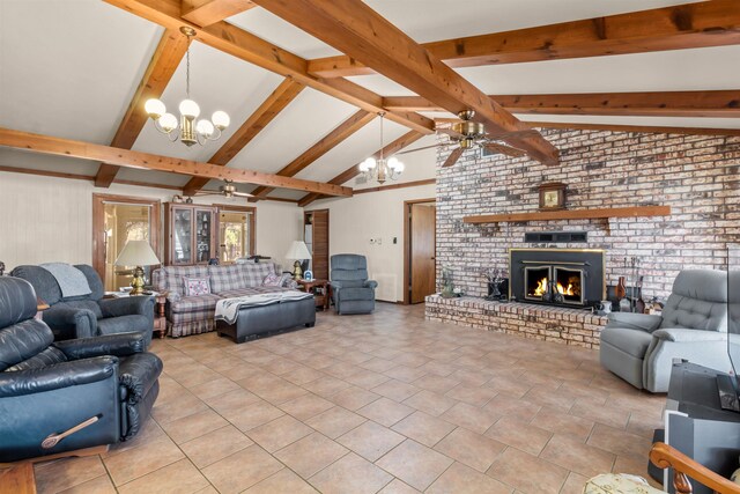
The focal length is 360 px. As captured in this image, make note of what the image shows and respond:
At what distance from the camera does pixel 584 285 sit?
15.9 feet

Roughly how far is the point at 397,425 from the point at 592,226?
157 inches

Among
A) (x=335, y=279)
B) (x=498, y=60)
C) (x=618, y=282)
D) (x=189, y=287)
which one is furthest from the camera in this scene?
(x=335, y=279)

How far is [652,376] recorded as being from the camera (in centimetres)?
298

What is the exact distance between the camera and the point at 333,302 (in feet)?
23.3

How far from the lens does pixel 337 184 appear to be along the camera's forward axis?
8539 mm

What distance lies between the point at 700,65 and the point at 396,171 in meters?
3.35

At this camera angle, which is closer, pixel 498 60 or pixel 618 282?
pixel 498 60

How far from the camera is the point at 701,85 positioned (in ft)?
9.30

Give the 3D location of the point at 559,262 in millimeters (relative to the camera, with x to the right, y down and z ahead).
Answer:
(2689, 214, 5070)

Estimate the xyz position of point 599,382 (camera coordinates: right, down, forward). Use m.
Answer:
(2.16, 1.27, 3.35)

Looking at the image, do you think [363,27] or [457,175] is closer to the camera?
[363,27]

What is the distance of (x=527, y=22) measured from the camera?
2.44 meters

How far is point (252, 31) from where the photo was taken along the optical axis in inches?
141

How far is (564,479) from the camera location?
6.49 feet

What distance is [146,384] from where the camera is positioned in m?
2.41

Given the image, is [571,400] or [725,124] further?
[725,124]

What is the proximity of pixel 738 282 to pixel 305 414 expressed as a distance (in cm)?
355

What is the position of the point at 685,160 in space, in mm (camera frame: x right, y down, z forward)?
(3711, -1021, 4199)

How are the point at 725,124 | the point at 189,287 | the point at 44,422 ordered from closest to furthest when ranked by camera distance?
the point at 44,422
the point at 725,124
the point at 189,287

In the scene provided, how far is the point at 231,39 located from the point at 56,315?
10.5ft

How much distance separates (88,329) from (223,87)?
3211 millimetres

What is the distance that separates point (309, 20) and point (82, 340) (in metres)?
2.79
